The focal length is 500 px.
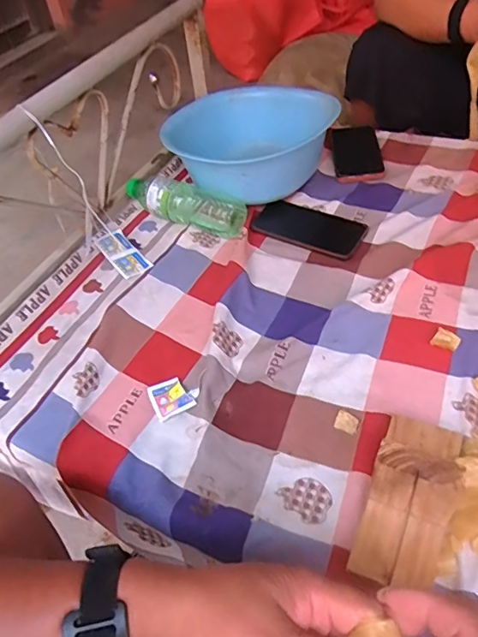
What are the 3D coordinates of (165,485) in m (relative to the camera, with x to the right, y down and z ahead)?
(-0.073, 0.167, 0.497)

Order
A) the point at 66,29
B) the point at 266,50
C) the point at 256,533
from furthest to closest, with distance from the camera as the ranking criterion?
the point at 66,29 → the point at 266,50 → the point at 256,533

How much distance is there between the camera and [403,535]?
414 millimetres

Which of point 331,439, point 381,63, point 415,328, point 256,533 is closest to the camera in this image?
point 256,533

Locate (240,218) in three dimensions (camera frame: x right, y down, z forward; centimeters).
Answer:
(0.2, -15.1, 74.8)

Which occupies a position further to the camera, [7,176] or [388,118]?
[388,118]

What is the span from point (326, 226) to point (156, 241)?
1.550 feet

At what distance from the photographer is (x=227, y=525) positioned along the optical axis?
0.47 m

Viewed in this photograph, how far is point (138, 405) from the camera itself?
569 mm

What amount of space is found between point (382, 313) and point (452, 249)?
0.465 ft

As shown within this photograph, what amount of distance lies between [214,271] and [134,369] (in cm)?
18.6

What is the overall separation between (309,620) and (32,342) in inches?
19.48

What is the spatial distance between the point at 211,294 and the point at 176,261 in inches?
4.04

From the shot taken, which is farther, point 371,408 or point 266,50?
point 266,50

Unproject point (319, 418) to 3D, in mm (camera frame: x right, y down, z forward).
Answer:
(88, 108, 537)

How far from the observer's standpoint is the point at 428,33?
36.81 inches

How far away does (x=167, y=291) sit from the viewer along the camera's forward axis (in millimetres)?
695

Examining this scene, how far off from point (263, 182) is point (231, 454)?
41.3cm

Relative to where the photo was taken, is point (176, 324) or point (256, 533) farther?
point (176, 324)

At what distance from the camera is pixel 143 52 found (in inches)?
31.40

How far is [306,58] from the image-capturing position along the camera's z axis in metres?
1.39

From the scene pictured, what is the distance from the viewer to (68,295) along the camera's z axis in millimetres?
702

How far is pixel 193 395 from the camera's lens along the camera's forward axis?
566 millimetres
